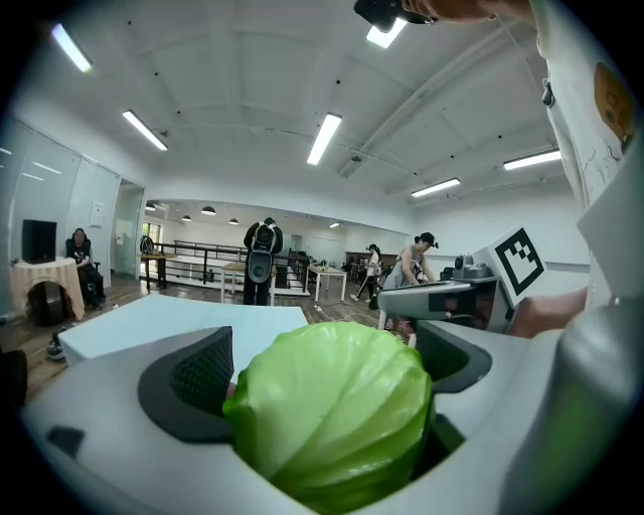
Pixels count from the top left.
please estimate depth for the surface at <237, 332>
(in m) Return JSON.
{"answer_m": 0.66}

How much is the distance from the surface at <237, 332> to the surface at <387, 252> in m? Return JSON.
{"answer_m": 6.10}

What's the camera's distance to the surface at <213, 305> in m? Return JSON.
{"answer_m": 0.89}

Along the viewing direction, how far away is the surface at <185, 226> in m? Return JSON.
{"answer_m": 4.74}

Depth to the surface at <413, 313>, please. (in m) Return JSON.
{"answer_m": 0.14}

